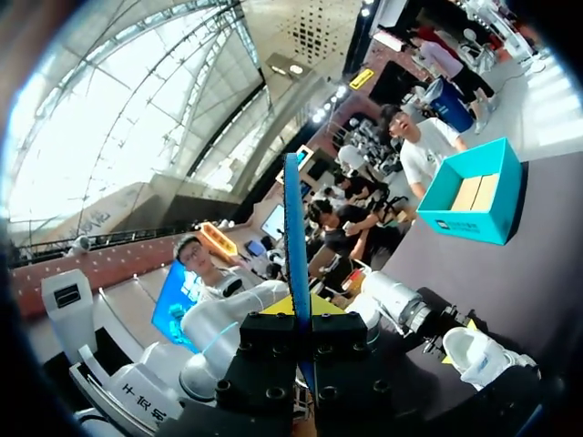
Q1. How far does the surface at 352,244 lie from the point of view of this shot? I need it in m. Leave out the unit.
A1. 1.608

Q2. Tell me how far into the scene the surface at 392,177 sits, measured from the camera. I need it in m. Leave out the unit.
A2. 4.238

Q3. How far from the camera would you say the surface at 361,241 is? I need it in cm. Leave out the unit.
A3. 156.1

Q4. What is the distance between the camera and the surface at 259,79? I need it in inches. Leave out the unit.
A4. 189.9

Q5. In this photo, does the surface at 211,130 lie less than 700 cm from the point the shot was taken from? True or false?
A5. true

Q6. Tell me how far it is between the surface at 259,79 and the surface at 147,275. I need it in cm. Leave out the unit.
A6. 620.4

